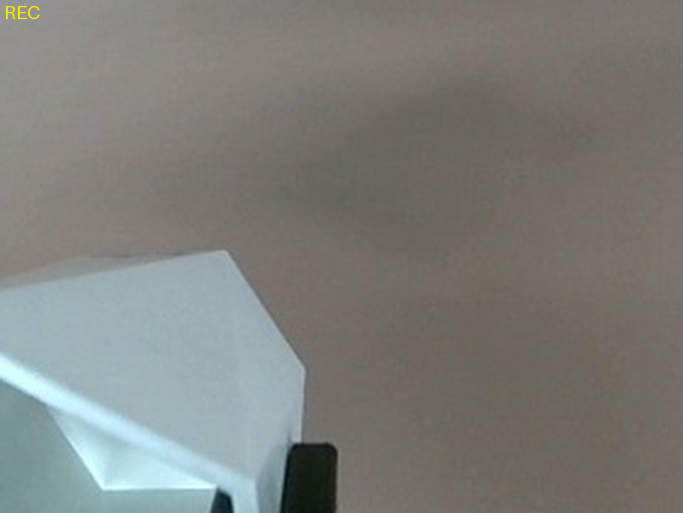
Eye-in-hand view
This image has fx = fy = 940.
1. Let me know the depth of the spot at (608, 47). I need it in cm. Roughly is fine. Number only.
36
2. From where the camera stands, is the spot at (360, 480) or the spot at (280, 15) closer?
spot at (280, 15)
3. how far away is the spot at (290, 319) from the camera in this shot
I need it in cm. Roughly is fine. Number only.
48
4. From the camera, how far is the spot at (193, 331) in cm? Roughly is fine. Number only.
16
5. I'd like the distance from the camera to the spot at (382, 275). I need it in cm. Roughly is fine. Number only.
44
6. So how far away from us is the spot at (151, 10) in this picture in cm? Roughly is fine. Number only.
44
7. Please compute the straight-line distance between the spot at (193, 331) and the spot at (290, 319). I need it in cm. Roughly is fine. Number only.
31
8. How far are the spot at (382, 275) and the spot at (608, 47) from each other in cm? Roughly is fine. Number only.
15
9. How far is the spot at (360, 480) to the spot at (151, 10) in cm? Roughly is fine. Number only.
26
